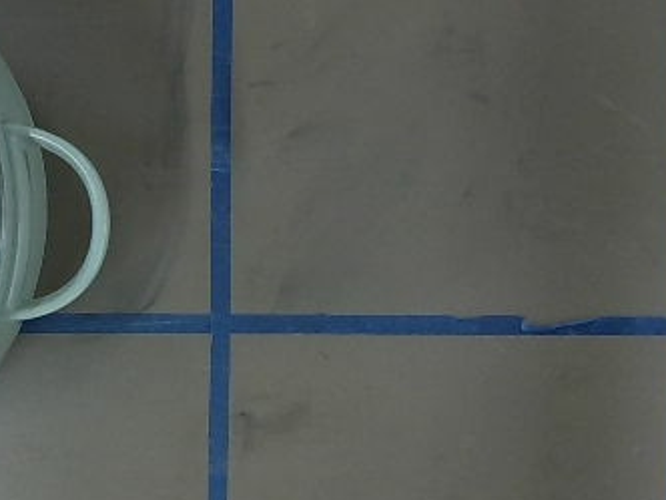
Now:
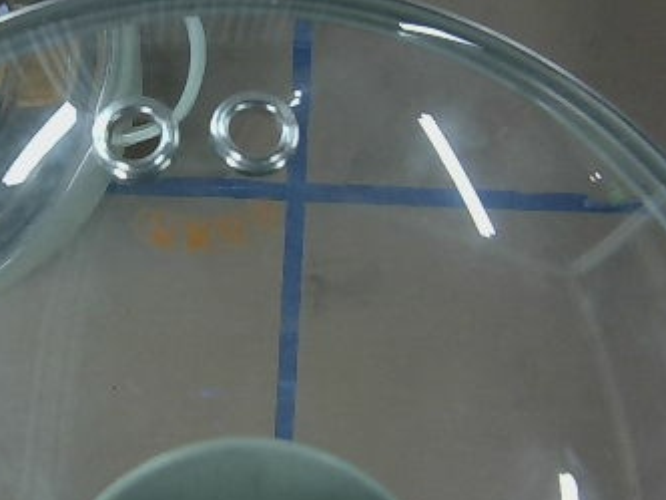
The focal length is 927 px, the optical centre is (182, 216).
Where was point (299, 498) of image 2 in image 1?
moved
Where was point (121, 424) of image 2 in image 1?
out of view
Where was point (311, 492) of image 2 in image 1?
moved
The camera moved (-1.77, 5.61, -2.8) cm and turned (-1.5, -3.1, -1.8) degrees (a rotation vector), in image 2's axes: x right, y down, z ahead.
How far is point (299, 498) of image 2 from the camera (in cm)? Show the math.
Match in image 1: it moved, so can't triangulate
Depth ≈ 14.6 cm
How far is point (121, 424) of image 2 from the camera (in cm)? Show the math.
Match in image 1: out of view, so can't triangulate
Depth ≈ 48.4 cm
